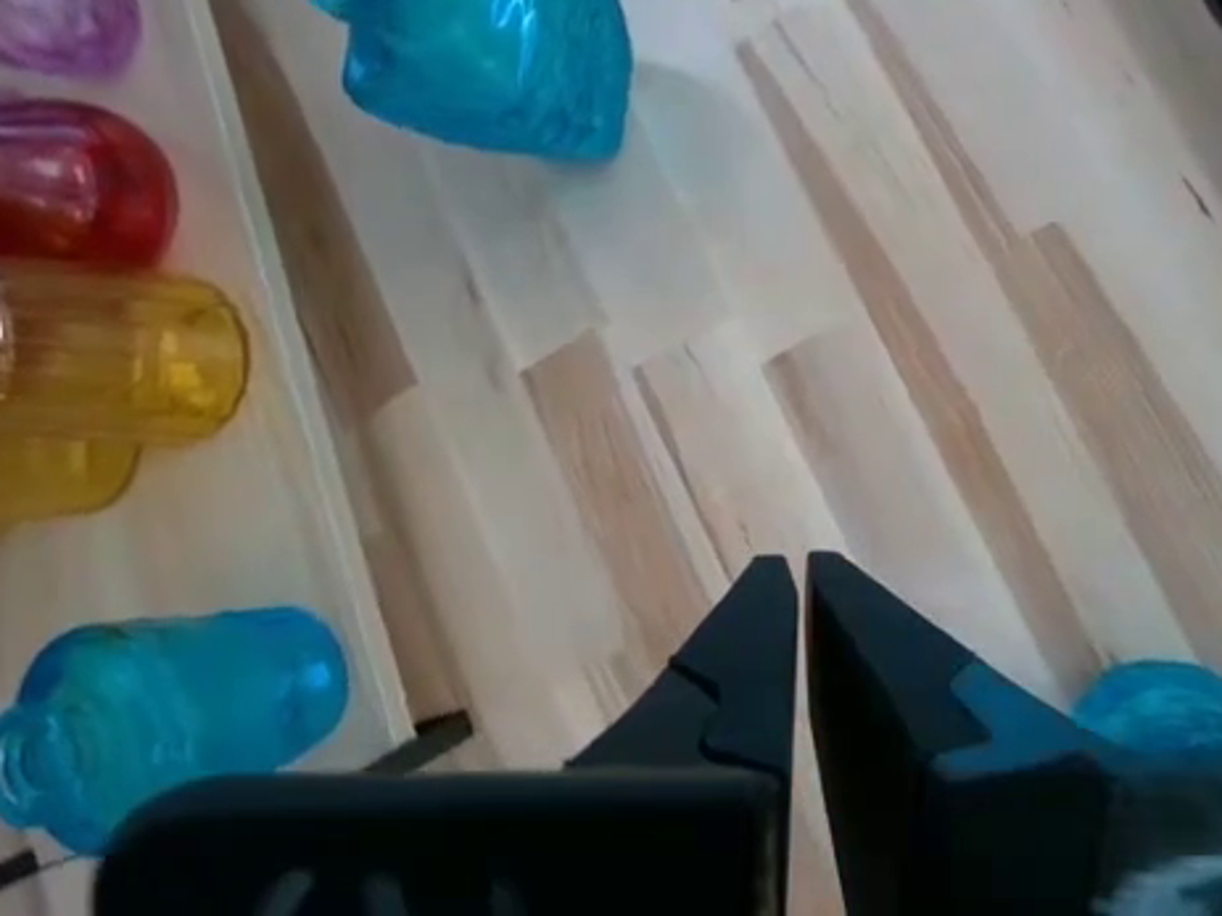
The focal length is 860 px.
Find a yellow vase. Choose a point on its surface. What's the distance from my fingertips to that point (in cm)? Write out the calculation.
Where the fingertips would meet: at (796, 591), depth ~ 10.9 cm
Yellow vase: at (77, 352), depth ~ 27.4 cm
Ahead = object depth - fingertip depth = 27.4 - 10.9 = 16.5 cm
Right of the fingertips ~ -21.5 cm
Down from the fingertips ~ -4.9 cm
Distance = sqrt(ahead**2 + right**2 + down**2) = sqrt(16.5**2 + (-21.5)**2 + (-4.9)**2) = 27.5 cm
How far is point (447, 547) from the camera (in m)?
0.362
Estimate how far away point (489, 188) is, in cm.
35.4
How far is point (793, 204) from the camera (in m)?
0.317
